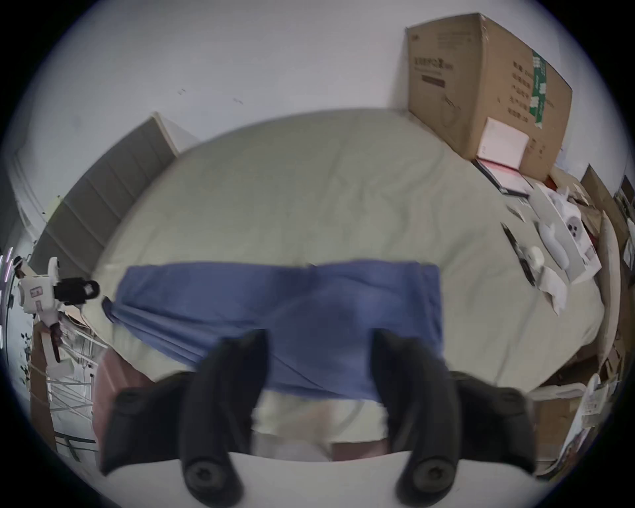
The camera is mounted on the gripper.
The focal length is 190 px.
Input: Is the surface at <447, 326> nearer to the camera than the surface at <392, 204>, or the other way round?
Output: the surface at <447, 326>
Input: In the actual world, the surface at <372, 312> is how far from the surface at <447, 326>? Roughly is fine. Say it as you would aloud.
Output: eleven centimetres
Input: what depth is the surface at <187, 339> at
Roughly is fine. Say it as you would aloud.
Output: twenty-three centimetres
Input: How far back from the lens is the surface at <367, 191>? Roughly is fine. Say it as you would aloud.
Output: thirty-six centimetres
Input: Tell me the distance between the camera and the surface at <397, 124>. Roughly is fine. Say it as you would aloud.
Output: fifty-nine centimetres
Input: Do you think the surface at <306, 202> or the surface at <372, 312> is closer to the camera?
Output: the surface at <372, 312>
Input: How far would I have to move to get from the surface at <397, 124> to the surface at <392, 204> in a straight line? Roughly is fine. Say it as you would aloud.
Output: fifty-three centimetres
